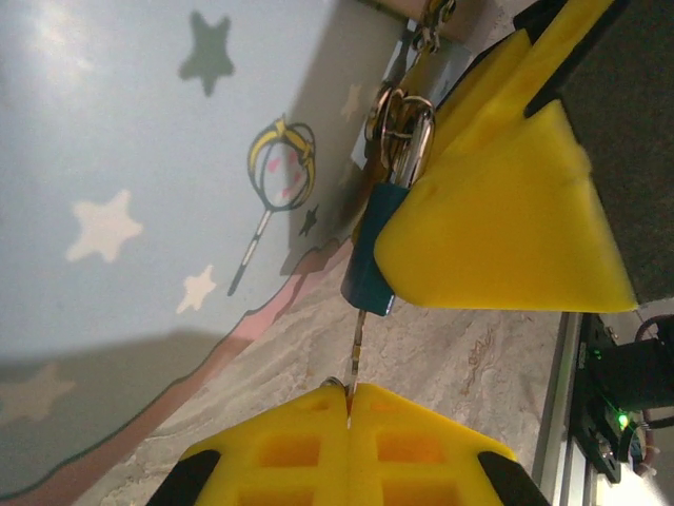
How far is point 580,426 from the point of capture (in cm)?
34.8

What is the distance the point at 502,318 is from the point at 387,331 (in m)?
0.150

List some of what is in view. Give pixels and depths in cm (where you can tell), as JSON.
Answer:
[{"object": "key", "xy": [359, 336]}, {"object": "padlock", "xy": [371, 252], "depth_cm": 8.8}, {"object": "pale blue tin", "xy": [136, 210]}, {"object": "silver shackle", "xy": [411, 137], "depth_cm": 8.9}]

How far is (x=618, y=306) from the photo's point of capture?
0.220 ft

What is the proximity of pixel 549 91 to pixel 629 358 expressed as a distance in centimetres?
42.4

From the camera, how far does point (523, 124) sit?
0.206 ft

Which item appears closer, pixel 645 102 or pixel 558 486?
pixel 645 102

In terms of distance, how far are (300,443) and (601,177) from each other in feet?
0.213

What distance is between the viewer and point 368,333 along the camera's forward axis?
226 millimetres

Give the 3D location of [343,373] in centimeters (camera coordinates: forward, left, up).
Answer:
(20.3, -0.1, -5.9)

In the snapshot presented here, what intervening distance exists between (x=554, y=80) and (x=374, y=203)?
1.58 inches

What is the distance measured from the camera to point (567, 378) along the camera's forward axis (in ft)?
1.257

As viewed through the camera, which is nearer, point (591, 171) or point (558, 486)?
point (591, 171)

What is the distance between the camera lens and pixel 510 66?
0.093 metres

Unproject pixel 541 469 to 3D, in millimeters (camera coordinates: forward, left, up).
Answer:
(295, -144, -156)

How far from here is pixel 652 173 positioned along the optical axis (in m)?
0.062

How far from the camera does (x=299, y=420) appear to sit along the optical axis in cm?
7.4
